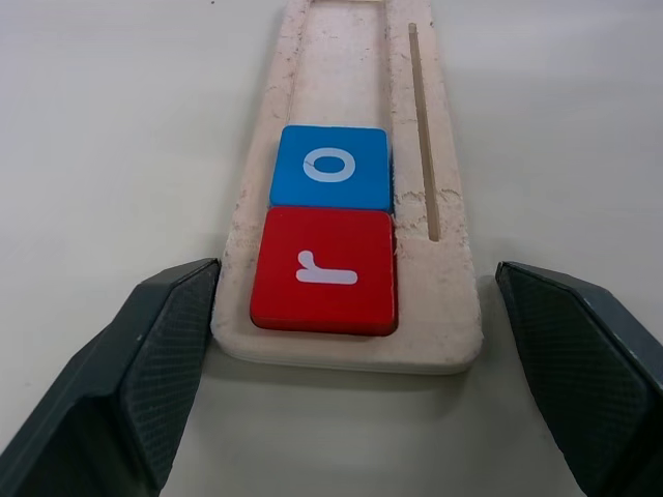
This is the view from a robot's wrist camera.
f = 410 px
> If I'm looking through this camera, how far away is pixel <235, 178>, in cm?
The depth is 12.6cm.
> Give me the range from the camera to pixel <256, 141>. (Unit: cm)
It's 12.2cm away.
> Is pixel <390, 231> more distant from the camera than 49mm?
yes
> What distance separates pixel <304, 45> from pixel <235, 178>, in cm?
My estimate is 6.7cm.
